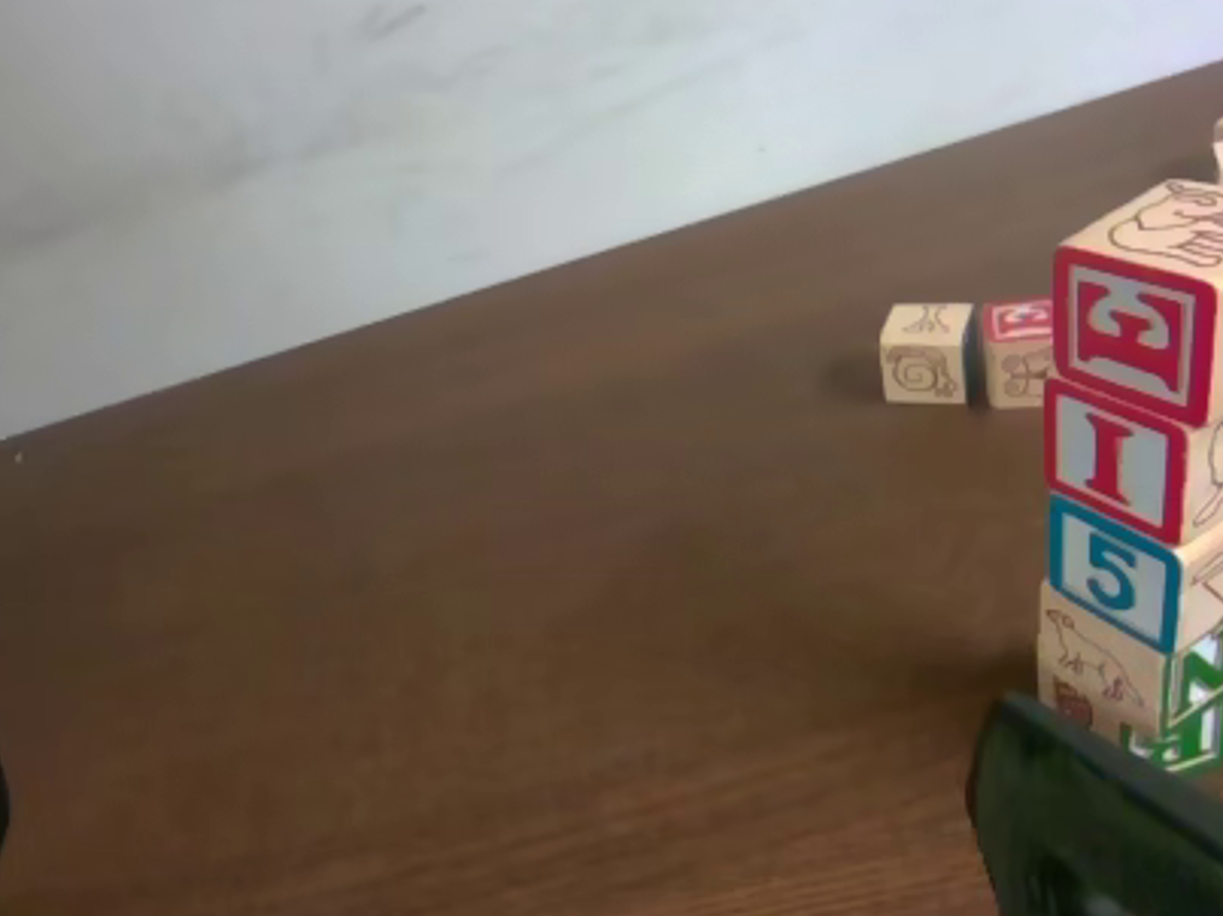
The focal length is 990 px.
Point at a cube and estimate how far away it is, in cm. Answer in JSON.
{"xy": [1197, 271], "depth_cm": 15.9}
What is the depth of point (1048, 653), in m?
0.23
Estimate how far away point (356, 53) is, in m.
0.56
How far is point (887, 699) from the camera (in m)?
0.28
